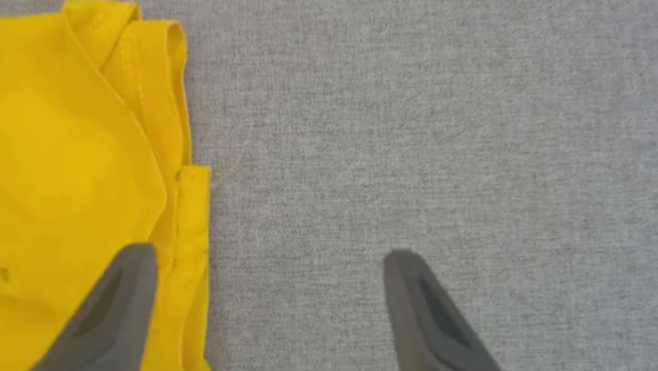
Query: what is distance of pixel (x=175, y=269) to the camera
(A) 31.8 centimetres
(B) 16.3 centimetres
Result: (B)
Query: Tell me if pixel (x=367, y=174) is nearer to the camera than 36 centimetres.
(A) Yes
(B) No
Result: (A)
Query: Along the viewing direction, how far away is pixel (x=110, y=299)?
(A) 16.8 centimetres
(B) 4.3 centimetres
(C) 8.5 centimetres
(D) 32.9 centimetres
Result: (C)
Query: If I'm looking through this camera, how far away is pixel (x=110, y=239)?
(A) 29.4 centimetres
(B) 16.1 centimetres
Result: (B)
